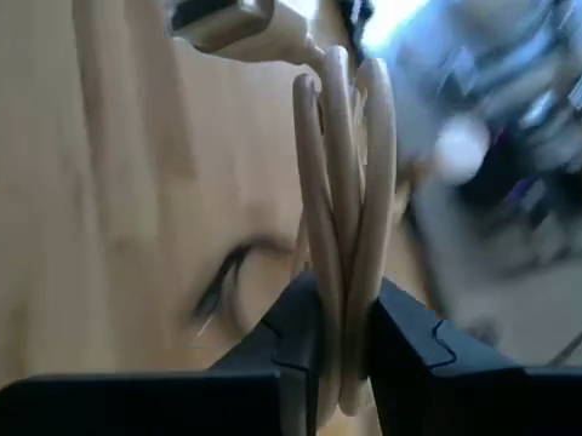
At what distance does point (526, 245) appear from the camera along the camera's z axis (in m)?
2.704

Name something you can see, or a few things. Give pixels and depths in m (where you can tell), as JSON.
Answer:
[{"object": "white coil", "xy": [343, 242], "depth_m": 0.087}, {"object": "plug", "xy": [229, 19]}]

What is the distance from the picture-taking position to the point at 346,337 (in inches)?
3.38

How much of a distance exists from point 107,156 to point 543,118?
10.285 feet

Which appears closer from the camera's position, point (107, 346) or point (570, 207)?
point (107, 346)

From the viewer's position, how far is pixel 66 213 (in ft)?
0.898

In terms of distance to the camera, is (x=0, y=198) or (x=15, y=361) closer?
(x=15, y=361)

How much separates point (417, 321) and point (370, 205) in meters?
0.027

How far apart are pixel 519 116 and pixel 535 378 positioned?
3.271 metres

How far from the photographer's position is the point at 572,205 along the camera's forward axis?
8.463ft

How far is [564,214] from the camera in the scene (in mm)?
2606

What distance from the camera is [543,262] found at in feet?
8.713

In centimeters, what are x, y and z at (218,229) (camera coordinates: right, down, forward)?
(-6.4, 1.0, 35.3)

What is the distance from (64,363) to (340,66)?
0.808ft

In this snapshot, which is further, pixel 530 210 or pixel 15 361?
pixel 530 210

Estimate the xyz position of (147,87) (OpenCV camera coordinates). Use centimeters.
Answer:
(-12.7, -11.6, 35.4)

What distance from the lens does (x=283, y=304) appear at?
0.083m

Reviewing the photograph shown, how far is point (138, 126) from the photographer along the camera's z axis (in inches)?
13.18
